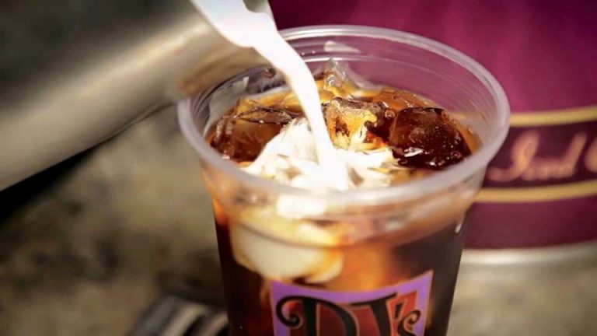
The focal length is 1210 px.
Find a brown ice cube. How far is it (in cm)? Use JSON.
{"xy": [424, 138], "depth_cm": 35.1}
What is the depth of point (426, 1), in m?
0.37
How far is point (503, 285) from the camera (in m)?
0.42
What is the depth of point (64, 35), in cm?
30.3
